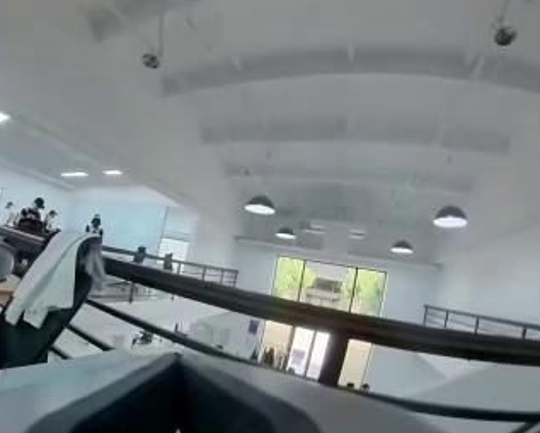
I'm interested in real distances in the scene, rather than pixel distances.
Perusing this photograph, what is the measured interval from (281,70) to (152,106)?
6.171 ft

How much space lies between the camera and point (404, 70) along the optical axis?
2841 millimetres

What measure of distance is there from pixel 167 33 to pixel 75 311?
319.4cm

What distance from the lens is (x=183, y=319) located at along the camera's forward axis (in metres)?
4.340

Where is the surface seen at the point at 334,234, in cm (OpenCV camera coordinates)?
(137.0, 36.6, 556.6)

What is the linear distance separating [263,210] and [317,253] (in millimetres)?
1989

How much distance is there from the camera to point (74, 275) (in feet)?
2.128

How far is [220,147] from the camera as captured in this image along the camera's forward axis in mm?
4689

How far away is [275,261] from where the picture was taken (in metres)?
5.385

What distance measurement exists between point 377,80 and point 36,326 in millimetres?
3937

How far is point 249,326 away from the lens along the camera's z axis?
5.840 m

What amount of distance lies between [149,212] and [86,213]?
1.345m

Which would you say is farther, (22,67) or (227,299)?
(22,67)

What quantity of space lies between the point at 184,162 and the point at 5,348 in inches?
158.26

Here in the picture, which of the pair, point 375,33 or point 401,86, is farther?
point 401,86

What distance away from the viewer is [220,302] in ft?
2.662

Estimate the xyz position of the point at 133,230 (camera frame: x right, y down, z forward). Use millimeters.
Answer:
(-2448, 249, 4174)

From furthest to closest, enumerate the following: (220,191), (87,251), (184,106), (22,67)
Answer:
(220,191)
(184,106)
(22,67)
(87,251)

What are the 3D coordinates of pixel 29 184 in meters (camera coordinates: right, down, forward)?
(-4.761, -0.755, 3.680)

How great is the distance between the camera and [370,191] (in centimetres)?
512.3

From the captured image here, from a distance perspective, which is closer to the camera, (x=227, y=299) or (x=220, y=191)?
(x=227, y=299)

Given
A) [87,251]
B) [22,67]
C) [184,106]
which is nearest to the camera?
[87,251]

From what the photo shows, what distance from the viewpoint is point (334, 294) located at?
523.1cm
